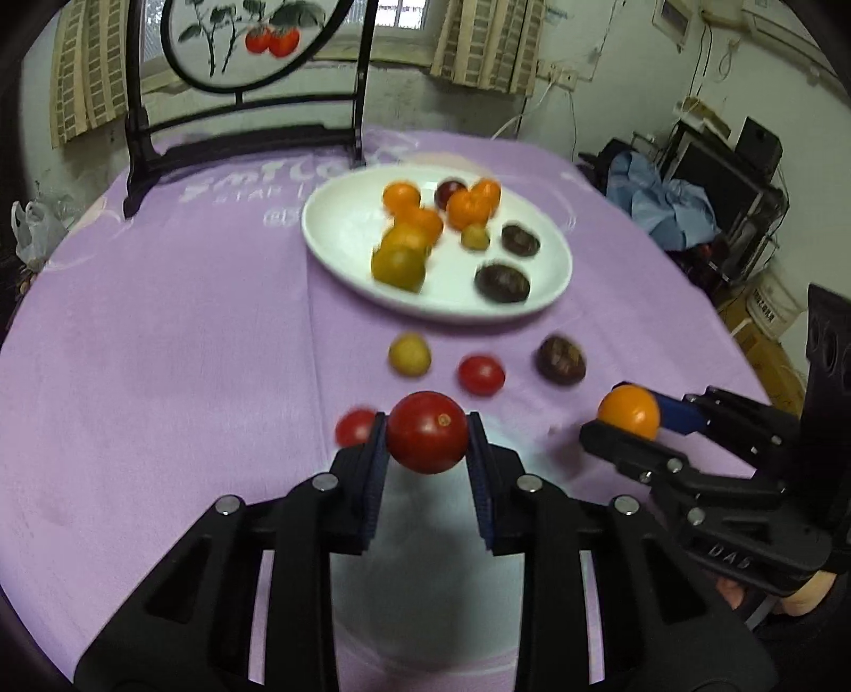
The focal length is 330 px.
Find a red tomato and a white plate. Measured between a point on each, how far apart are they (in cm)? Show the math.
Red tomato: at (427, 432), depth ≈ 9.8 cm
White plate: at (340, 239), depth ≈ 28.1 cm
Offset across the image ≈ 14.1 cm
Depth offset = 28.1 − 9.8 = 18.3 cm
Distance = √(offset across the image² + depth offset²) = √(14.1² + 18.3²) = 23.1 cm
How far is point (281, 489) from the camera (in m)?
0.150
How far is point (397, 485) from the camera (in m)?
0.165
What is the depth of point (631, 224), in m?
0.452
